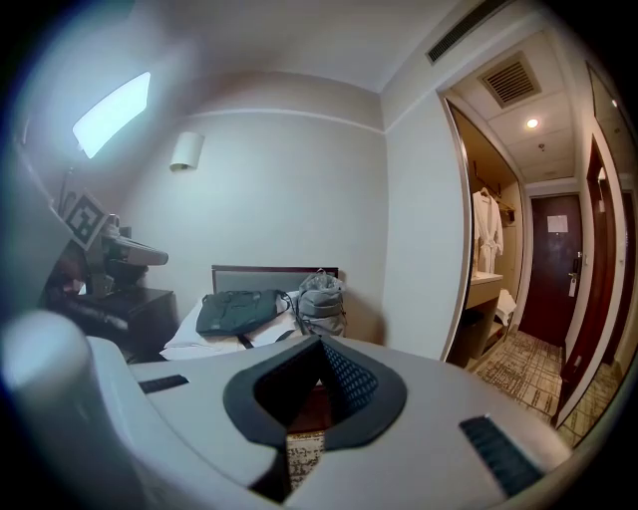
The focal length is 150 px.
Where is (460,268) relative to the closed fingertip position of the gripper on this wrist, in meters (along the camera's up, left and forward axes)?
(0.001, -0.727, 0.503)

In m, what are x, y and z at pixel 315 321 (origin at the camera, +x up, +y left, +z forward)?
(-0.348, 0.025, 0.793)

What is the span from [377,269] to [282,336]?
2.959 feet

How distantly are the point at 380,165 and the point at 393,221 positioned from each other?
0.511 metres

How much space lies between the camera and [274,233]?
1008 mm

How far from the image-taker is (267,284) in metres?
0.984

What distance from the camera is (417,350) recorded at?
82.1cm

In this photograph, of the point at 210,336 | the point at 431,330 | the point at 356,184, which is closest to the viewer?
the point at 210,336

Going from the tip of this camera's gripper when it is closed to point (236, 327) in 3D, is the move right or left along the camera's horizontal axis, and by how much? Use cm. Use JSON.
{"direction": "left", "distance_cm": 39.9}

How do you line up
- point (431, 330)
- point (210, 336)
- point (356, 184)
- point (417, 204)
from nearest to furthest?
point (210, 336) < point (431, 330) < point (417, 204) < point (356, 184)

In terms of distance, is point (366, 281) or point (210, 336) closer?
point (210, 336)

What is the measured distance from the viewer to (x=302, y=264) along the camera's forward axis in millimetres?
1066

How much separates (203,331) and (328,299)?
25.98 inches

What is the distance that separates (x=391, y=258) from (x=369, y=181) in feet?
2.163

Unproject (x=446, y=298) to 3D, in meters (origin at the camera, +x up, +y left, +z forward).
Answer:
(-0.222, -0.698, 0.677)

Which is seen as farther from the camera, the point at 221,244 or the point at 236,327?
the point at 221,244

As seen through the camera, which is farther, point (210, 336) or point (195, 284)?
point (195, 284)

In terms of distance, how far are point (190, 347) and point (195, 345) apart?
3.4cm

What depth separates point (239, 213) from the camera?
948mm

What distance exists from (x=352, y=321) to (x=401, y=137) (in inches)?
62.44

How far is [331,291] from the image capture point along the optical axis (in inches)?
32.06

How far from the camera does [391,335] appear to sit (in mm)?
1103

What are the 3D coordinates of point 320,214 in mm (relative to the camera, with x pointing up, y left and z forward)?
(317, -3, 1067)

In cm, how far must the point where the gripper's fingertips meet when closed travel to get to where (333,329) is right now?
78.3

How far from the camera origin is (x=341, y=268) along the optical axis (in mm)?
1136

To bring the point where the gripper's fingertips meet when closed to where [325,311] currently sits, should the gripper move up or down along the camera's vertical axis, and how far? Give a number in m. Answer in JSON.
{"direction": "down", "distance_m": 0.233}

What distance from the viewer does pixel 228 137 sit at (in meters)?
0.870
